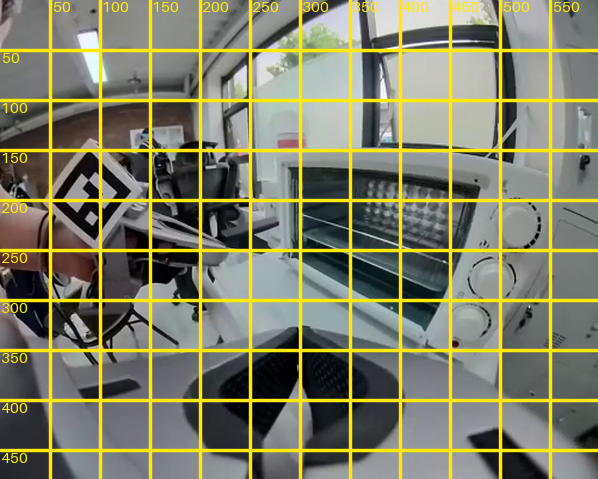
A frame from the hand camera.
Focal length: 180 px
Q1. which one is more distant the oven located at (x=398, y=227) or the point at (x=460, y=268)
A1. oven located at (x=398, y=227)

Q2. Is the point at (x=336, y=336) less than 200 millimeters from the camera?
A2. Yes

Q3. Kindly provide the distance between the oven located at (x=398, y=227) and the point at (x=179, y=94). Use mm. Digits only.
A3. 4194

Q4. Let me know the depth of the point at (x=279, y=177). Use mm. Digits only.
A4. 358

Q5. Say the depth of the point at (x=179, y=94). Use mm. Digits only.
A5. 2471

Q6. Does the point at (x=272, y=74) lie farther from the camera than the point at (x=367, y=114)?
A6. Yes

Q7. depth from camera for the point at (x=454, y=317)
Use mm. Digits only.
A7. 172

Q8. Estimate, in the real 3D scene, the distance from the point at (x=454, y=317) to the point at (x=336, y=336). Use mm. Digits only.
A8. 193

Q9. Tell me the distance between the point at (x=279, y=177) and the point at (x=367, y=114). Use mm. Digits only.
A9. 1142

